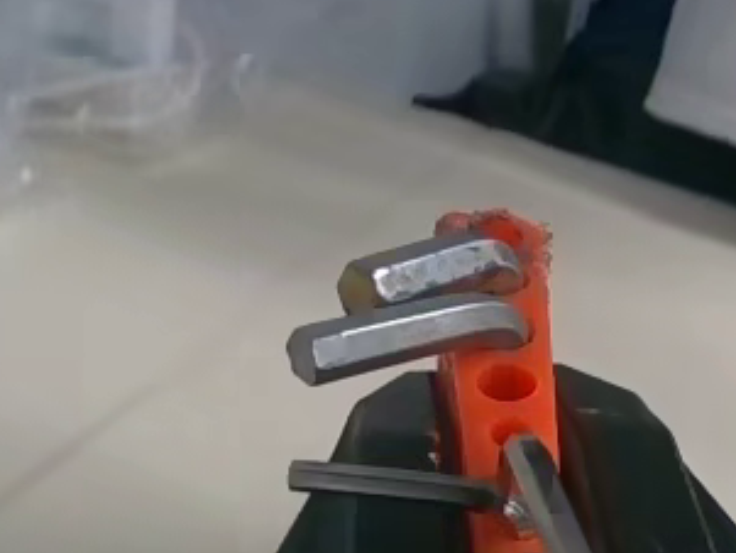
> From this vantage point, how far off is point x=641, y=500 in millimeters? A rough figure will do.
71 mm.
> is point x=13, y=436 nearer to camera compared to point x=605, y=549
No.
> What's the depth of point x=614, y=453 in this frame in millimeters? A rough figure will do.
76 mm.
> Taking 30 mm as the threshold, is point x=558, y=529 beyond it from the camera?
Yes.
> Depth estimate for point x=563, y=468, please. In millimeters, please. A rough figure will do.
76 mm.
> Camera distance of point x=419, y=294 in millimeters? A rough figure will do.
77 mm.
